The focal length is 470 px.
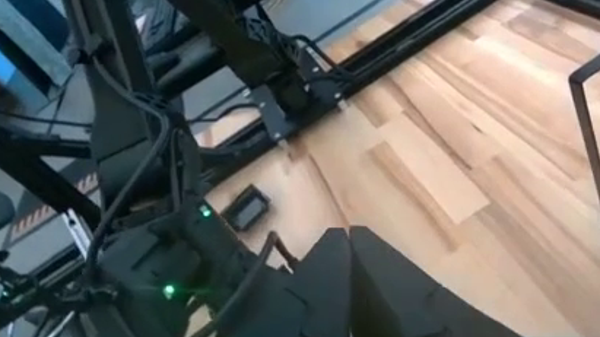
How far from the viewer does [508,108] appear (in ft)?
1.788

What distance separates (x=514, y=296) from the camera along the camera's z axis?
1.304 feet

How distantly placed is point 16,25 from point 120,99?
15.996 ft

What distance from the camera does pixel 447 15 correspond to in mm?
716

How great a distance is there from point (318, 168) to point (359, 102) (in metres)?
0.129

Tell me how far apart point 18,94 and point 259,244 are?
15.618ft

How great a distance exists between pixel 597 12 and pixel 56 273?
0.866m

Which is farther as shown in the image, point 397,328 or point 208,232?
point 208,232

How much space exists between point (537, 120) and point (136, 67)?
41.2 cm

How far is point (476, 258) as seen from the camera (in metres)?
0.439

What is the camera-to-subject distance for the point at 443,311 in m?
0.067

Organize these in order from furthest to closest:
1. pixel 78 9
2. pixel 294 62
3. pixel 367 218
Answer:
pixel 294 62 > pixel 367 218 > pixel 78 9

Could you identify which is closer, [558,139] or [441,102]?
[558,139]

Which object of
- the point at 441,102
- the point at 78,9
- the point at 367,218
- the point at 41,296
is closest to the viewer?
the point at 78,9

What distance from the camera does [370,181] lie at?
579mm

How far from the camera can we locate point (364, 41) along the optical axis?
31.71 inches

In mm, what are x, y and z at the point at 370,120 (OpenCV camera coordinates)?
(98, -67, 660)

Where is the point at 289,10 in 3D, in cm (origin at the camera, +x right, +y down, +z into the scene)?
(-7.0, -111.6, 335.8)

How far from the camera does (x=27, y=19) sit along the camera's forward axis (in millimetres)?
4415

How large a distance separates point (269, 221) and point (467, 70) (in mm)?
330

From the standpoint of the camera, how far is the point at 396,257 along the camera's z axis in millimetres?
87

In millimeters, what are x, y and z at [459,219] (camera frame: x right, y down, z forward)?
(161, 52, 477)

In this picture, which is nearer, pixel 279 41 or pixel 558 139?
pixel 558 139
